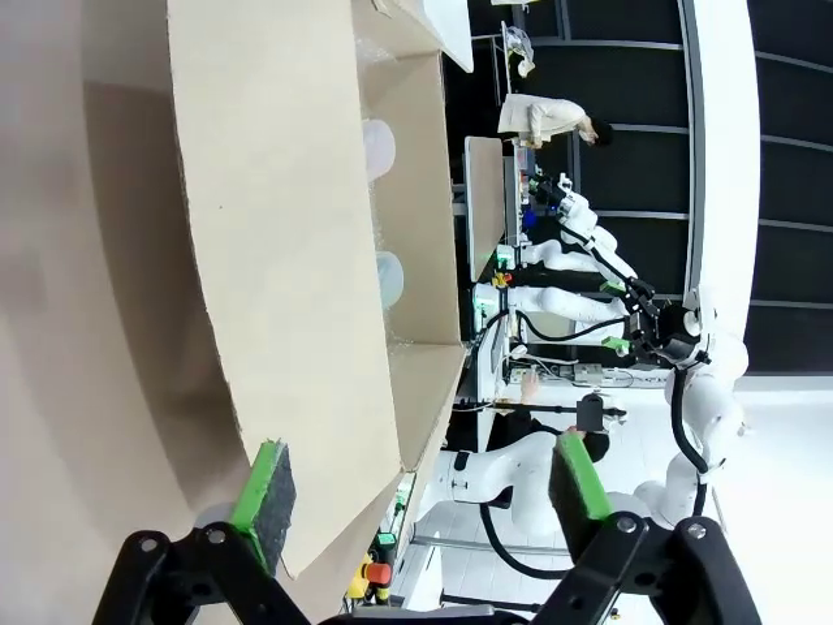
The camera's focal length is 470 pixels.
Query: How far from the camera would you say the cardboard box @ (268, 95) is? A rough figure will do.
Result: 19 cm
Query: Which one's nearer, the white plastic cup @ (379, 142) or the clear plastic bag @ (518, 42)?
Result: the white plastic cup
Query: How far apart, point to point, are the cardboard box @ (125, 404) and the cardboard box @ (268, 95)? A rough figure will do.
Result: 17 cm
